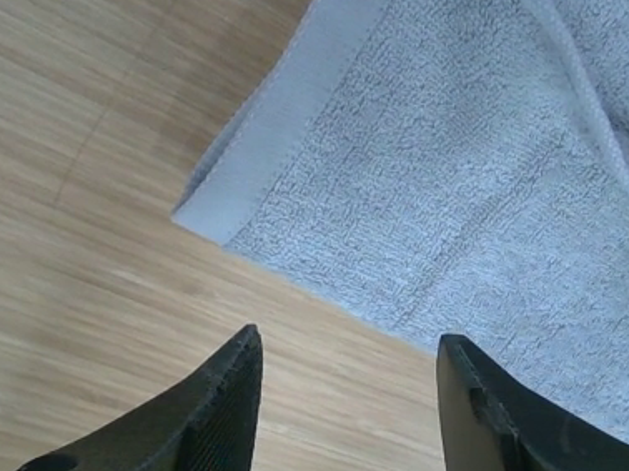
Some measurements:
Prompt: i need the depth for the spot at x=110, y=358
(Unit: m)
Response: 0.239 m.

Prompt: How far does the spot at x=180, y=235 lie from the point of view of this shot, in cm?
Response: 20.6 cm.

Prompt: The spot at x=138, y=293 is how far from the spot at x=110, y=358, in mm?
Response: 34 mm.

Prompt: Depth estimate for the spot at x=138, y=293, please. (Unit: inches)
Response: 8.7 in.

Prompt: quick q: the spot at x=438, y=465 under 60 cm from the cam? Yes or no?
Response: Yes.

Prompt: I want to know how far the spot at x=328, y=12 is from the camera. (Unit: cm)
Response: 15.6 cm.

